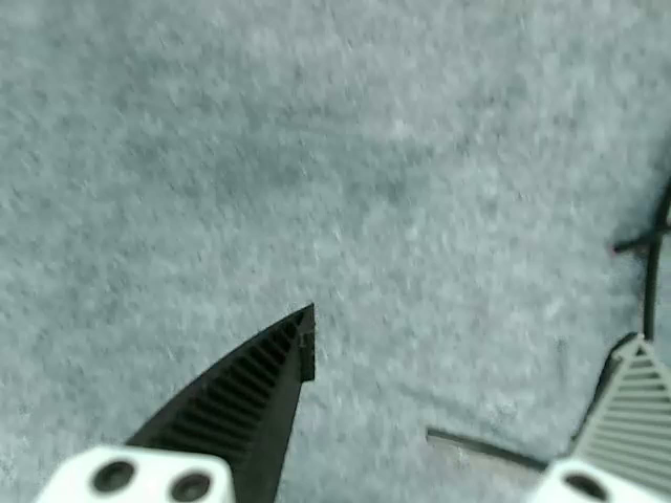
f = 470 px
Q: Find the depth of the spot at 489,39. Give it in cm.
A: 17.5 centimetres.
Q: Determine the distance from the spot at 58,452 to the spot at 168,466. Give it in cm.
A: 18.7 centimetres.
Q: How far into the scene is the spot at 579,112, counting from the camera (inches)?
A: 6.8 inches.
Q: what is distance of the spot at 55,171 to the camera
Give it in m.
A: 0.207 metres.
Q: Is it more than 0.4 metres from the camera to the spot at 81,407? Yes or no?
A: No.
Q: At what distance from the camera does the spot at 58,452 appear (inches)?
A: 8.6 inches.
